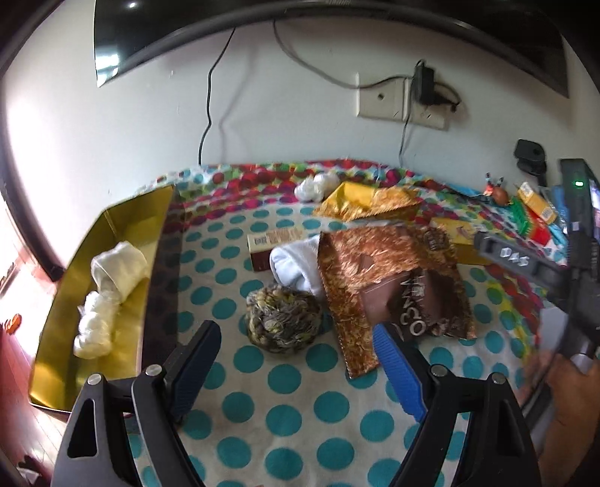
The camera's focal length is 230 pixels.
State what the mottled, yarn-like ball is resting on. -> The polka-dot tablecloth
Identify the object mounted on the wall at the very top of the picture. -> It is a large black flat screen that looks like a television.
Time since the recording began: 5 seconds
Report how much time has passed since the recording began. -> 5 seconds
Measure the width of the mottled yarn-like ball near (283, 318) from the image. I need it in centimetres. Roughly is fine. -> The breadth of the mottled yarn-like ball near (283, 318) is about 5 cm.
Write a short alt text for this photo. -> A two-jawed gripper reaches over a dotted tablecloth scattered with packets, white bundles and a gold-lined box.
